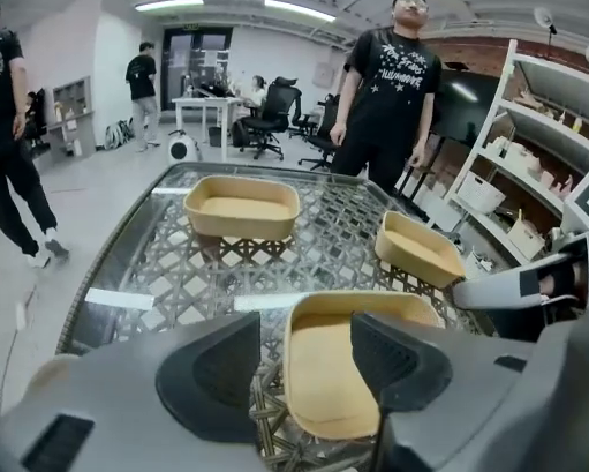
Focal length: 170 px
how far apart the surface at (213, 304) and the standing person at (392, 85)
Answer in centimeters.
Approximately 97.2 cm
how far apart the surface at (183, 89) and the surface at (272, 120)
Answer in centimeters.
Approximately 126.7 cm
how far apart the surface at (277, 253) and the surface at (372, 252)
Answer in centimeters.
Approximately 17.8 cm
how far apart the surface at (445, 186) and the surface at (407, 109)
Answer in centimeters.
Approximately 162.5 cm
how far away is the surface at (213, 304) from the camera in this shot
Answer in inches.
Approximately 7.5 in
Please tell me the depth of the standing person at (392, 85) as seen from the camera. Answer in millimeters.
Approximately 544 mm
